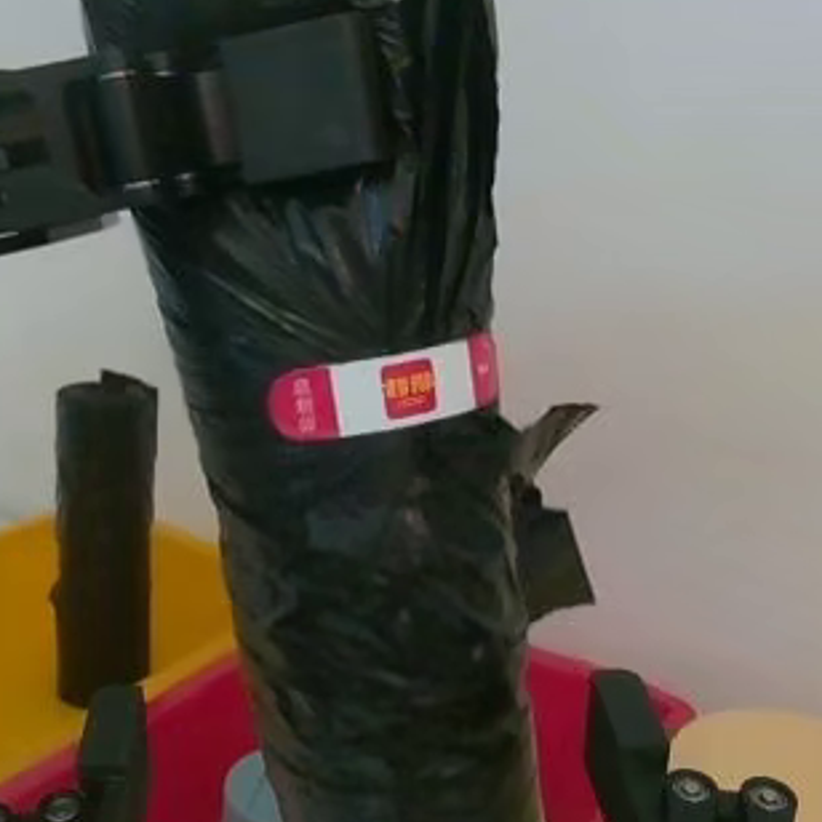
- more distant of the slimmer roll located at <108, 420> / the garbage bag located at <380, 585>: the slimmer roll
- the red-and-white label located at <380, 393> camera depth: 0.143 m
